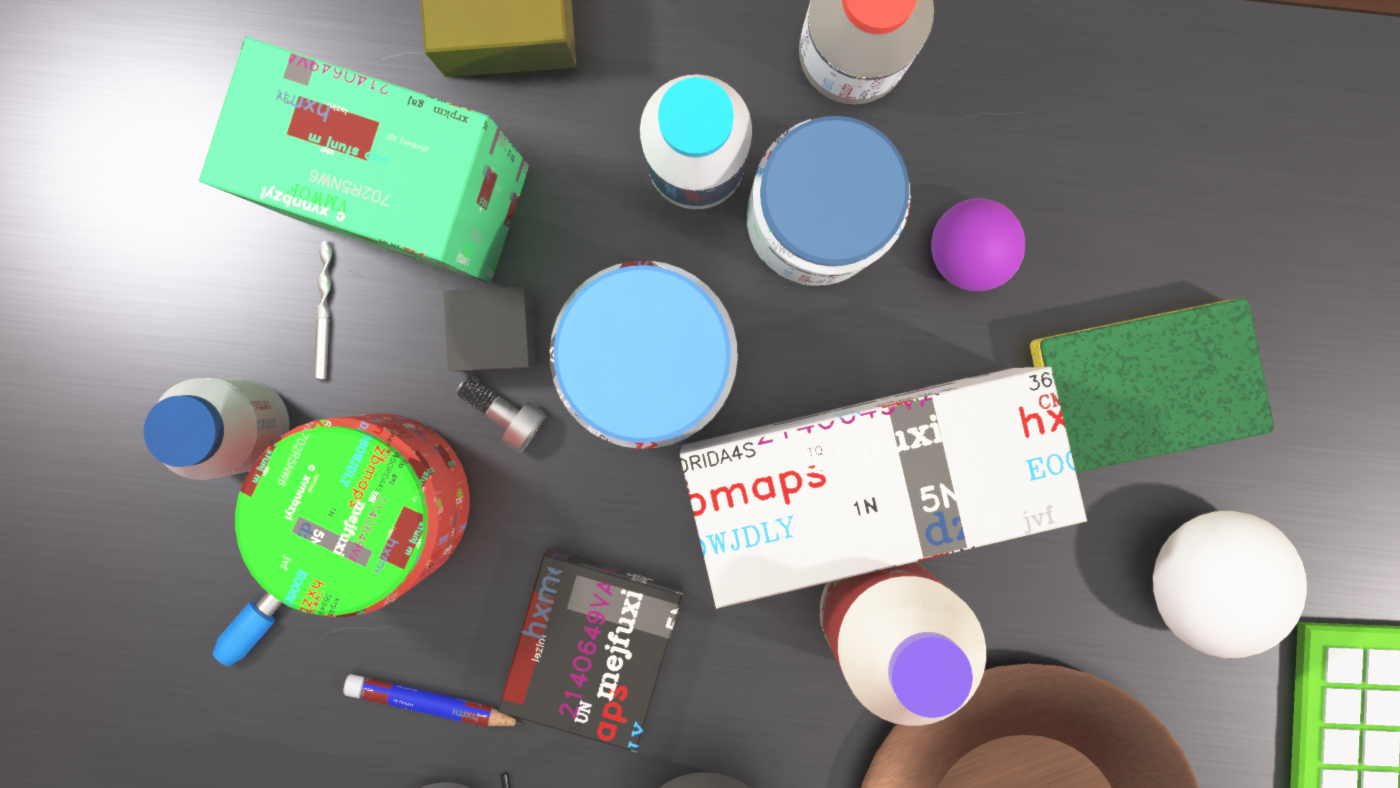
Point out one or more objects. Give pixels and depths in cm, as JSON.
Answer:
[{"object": "box", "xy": [882, 483], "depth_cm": 69.6}, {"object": "bolt", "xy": [503, 413], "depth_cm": 77.6}]

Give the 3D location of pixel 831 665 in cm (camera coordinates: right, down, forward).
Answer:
(6.3, 12.9, 79.4)

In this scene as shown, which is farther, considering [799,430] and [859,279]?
[859,279]

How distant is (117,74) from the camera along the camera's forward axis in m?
0.791

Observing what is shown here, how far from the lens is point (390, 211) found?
639 millimetres

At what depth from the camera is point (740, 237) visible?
792 millimetres

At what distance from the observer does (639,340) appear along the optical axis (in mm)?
692

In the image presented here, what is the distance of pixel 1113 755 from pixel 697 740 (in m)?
0.196

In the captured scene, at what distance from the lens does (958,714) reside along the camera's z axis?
2.564 feet

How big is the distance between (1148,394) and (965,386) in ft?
0.367

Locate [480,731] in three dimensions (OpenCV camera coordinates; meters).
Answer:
(-0.105, 0.161, 0.794)

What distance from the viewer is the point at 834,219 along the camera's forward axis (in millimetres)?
674

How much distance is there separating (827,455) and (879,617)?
76mm

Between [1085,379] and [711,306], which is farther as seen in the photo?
[1085,379]

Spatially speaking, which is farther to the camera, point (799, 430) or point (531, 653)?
point (531, 653)

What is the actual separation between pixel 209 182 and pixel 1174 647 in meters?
0.486

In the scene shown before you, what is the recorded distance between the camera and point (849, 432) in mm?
696

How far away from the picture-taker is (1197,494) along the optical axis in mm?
793
